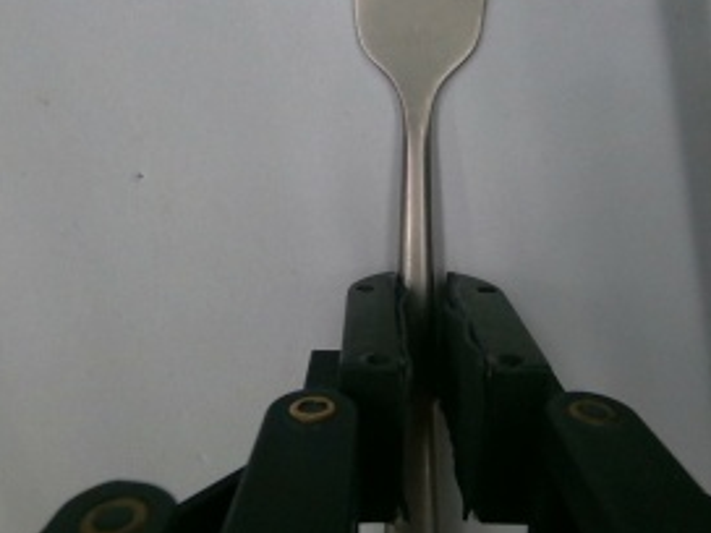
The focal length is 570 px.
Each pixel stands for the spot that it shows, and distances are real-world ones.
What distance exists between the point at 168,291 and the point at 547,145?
7.6cm

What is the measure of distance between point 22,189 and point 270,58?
53 mm

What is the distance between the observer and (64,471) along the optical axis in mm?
112

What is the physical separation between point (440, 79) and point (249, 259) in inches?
1.88

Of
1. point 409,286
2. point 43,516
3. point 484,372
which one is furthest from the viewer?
point 43,516

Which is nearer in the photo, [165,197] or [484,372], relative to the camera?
[484,372]

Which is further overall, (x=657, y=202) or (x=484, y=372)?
(x=657, y=202)

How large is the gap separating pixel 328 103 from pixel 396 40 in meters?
0.017

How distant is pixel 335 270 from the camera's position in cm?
10.7

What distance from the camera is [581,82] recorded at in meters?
0.103

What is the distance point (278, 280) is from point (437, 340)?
3.4 centimetres

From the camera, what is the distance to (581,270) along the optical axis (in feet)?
0.348

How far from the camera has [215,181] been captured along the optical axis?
10.6 centimetres

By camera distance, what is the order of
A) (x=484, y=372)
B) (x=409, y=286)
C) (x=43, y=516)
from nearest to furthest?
(x=484, y=372) → (x=409, y=286) → (x=43, y=516)

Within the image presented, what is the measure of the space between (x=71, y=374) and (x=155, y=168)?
43 millimetres

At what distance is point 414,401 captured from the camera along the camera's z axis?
0.093 meters

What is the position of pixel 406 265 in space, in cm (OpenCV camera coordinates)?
(0.9, 0.0, 9.7)

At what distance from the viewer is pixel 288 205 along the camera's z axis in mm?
106

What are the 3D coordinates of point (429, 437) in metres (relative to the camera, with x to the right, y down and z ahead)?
(0.012, 0.028, 0.093)

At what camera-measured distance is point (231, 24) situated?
0.340 ft

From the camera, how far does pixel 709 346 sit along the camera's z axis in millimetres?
107

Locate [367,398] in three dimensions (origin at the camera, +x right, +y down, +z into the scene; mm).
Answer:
(1, 16, 70)

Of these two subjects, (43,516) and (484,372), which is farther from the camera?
(43,516)
